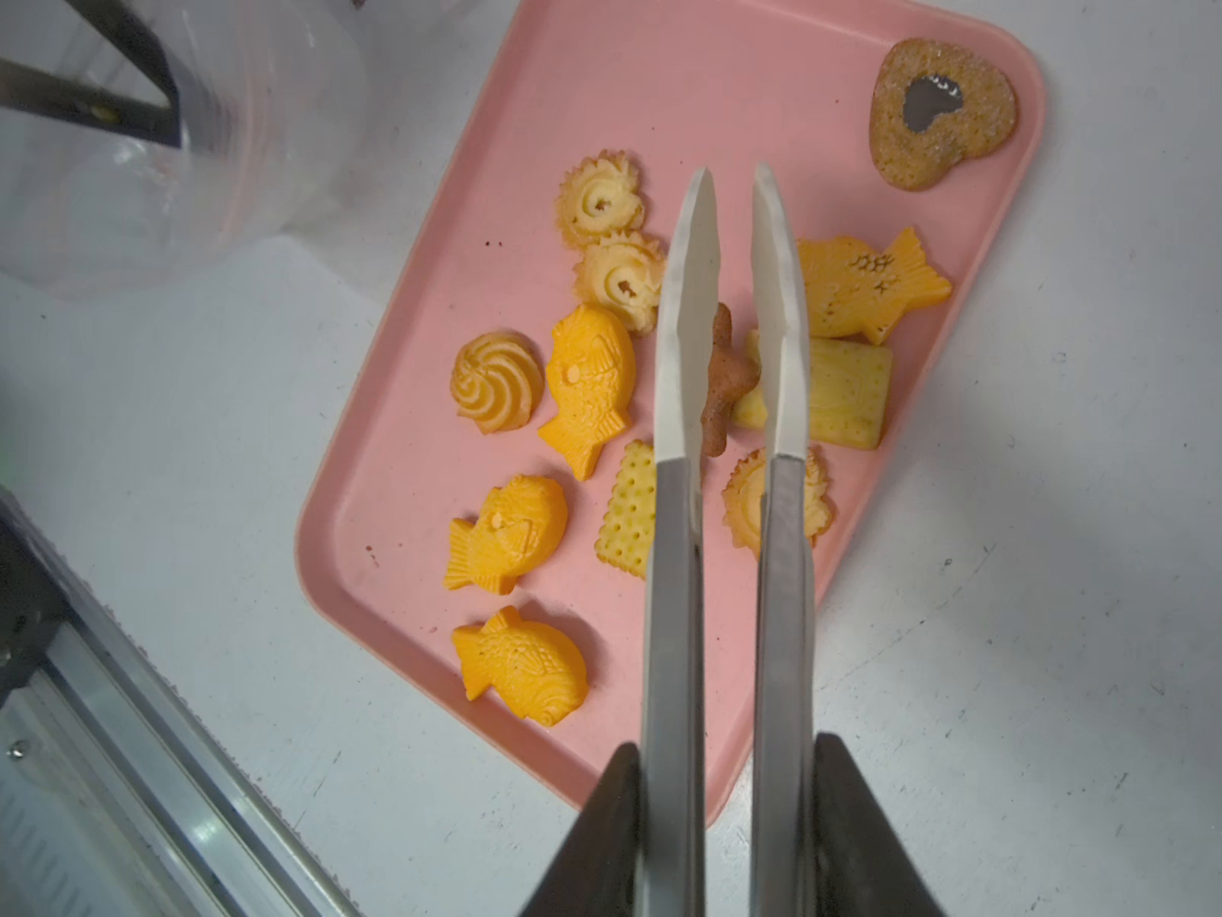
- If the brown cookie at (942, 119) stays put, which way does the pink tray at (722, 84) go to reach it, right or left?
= right
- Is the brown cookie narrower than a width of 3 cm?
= No.
